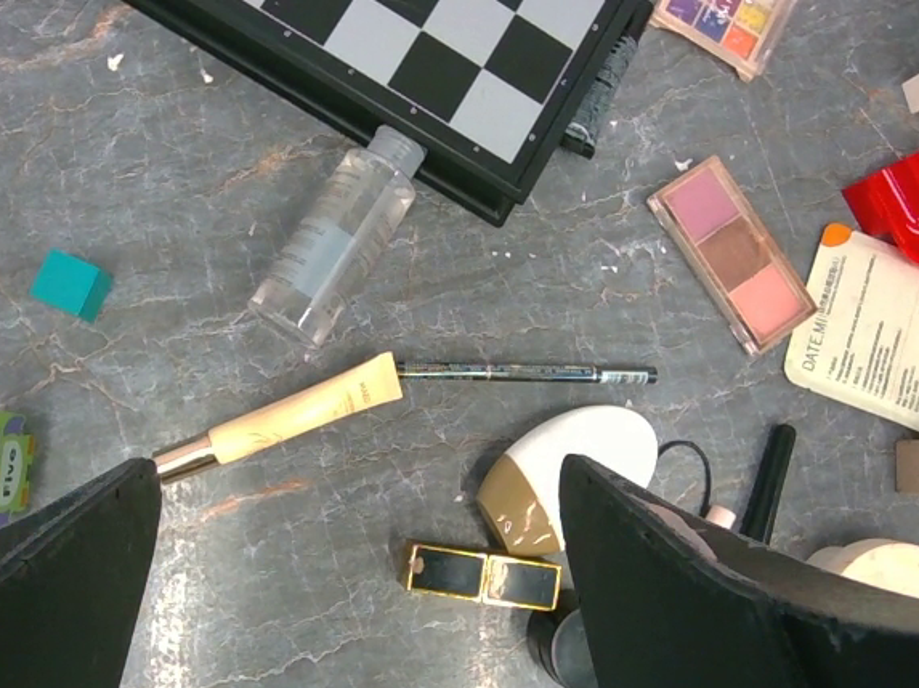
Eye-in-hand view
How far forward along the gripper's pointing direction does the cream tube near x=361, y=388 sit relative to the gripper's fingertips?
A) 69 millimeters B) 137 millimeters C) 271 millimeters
B
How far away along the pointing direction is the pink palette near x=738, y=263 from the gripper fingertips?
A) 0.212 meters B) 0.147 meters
A
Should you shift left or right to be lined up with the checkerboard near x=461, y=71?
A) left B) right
B
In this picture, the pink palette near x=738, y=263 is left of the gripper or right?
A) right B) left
A
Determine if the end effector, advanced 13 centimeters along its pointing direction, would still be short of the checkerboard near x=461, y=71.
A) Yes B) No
A
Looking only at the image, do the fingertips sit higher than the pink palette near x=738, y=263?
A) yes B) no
B
